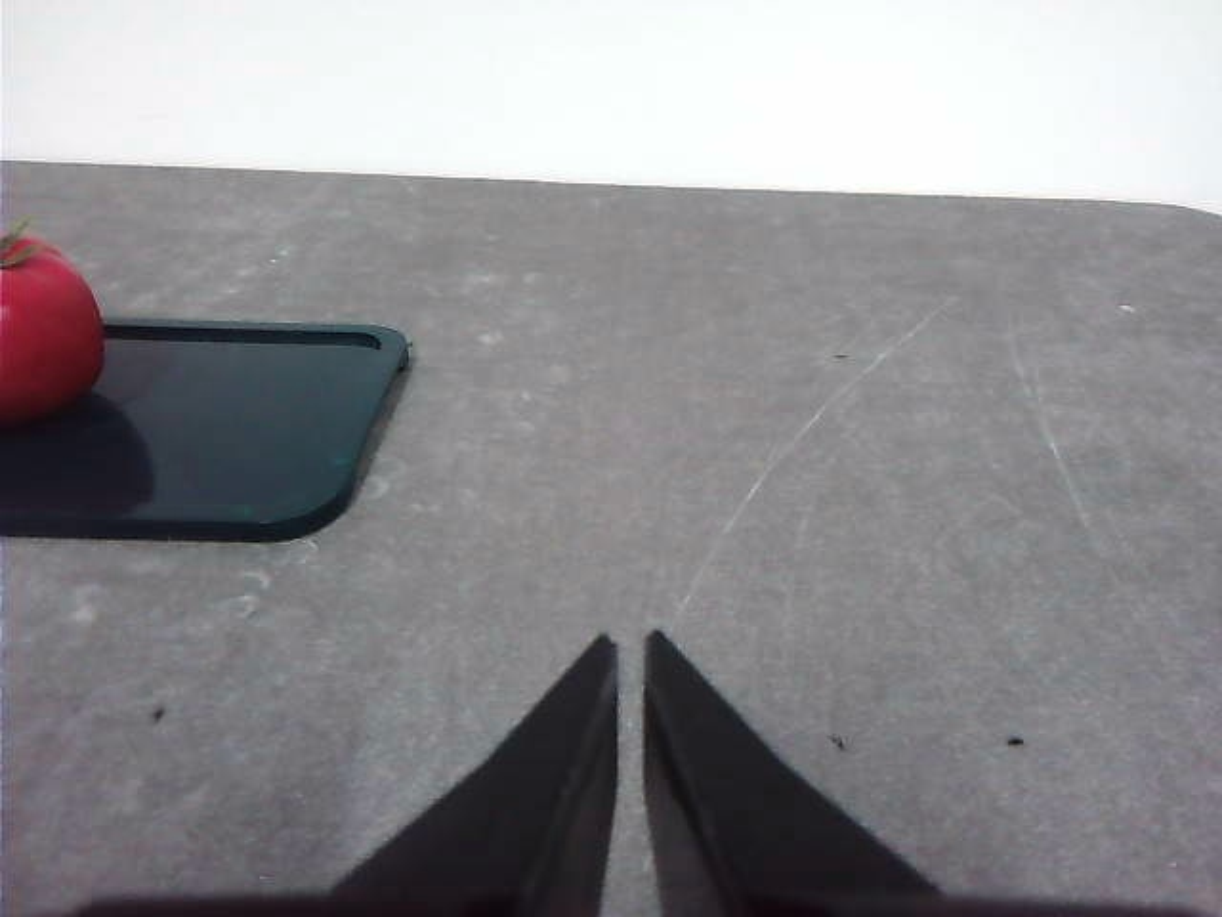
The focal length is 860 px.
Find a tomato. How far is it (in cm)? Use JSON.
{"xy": [48, 306], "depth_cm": 33.3}
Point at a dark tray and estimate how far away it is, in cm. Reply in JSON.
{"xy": [218, 430], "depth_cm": 36.0}
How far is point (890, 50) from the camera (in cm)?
63.0
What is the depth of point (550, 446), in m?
0.369
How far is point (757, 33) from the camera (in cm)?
62.4
